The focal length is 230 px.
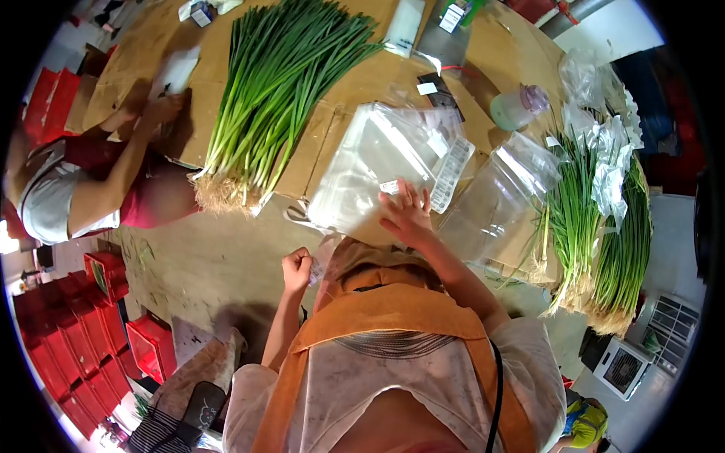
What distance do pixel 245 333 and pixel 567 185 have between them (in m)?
2.040

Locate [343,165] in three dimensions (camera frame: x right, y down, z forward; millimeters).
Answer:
(-30, -135, 517)

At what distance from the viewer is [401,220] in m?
0.506

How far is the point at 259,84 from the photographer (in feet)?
1.308

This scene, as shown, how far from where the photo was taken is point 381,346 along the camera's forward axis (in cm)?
22.7

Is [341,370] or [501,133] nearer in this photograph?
[341,370]

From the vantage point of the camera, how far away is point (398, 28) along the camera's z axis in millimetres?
479

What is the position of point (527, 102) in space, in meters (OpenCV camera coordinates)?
(0.405, -0.291, 0.387)

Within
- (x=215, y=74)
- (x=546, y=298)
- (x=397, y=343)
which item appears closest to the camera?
(x=397, y=343)

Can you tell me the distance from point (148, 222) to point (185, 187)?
1.024 feet

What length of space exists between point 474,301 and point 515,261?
1.135 ft

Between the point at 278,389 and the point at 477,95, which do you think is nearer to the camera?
the point at 278,389

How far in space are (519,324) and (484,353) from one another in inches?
4.96

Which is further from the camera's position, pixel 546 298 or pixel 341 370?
pixel 546 298

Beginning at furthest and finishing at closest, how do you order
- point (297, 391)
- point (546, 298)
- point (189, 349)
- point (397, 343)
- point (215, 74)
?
1. point (189, 349)
2. point (546, 298)
3. point (215, 74)
4. point (397, 343)
5. point (297, 391)

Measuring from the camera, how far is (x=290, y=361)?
0.227 metres

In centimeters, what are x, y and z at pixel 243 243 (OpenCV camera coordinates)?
(-74.0, 12.6, 140.1)

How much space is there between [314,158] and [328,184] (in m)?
0.079

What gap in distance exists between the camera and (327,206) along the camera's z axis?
1.738 ft

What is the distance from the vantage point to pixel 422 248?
0.479 metres

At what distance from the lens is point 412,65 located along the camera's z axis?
507mm

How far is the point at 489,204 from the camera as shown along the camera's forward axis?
22.30 inches

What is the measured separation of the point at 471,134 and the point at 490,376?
57.4 centimetres
